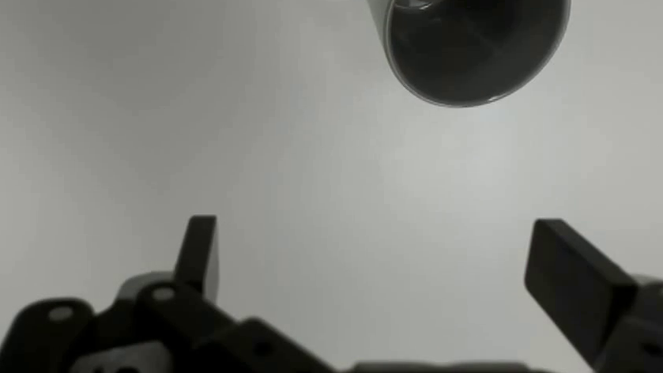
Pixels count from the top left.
<question>Where in the image do you see the mug, and how far from the camera (in centimetres)?</question>
<answer>(461, 16), 37.7 centimetres</answer>
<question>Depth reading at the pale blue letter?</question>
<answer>No pale blue letter visible.</answer>
